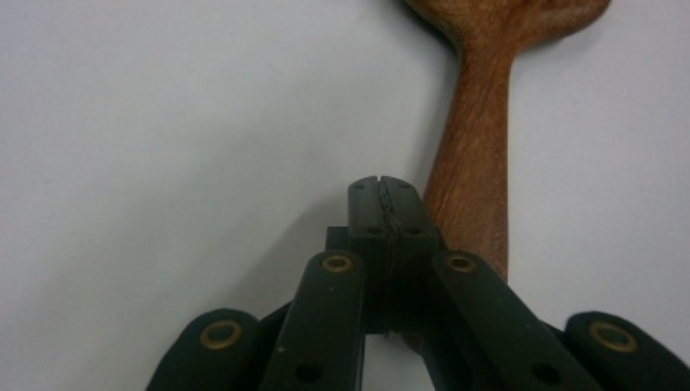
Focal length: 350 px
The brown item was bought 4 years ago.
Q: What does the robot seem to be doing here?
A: Reaching toward a wooden handle
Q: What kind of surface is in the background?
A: It is a plain, smooth, white or pale grey surface.
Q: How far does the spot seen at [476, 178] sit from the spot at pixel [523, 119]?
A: 5.1 centimetres
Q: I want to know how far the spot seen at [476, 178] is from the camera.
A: 9.4 centimetres
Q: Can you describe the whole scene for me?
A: A dark gripper with brass-coloured rings at its joints comes in from the bottom of the photo, with its jaws close together. Just beyond it is a brown wooden item with a long handle that widens at the top, where it is cut off by the edge of the photo. Soft shadows fall on the pale surface, and nothing else is around.
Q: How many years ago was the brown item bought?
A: It was bought 4 years ago.
